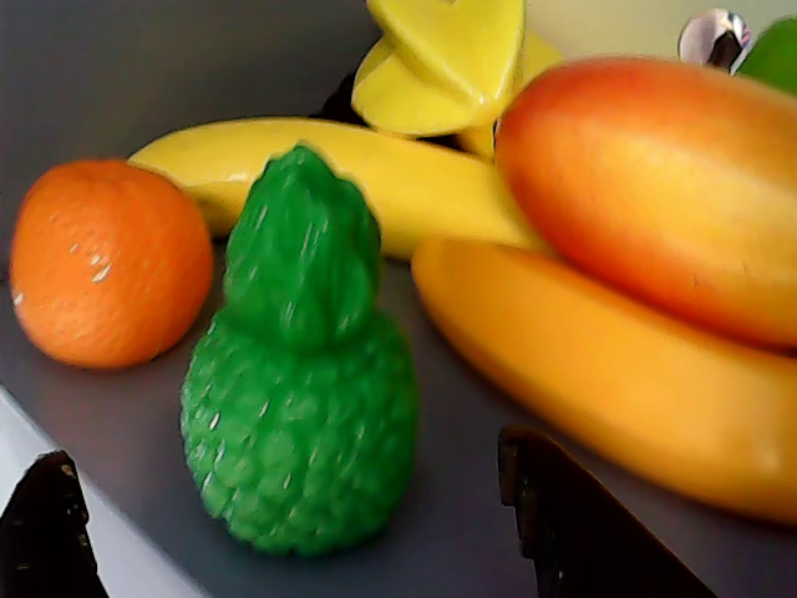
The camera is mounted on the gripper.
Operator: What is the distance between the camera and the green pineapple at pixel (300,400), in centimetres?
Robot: ~12.0 cm.
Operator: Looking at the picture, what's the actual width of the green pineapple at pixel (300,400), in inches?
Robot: ~1.4 in.
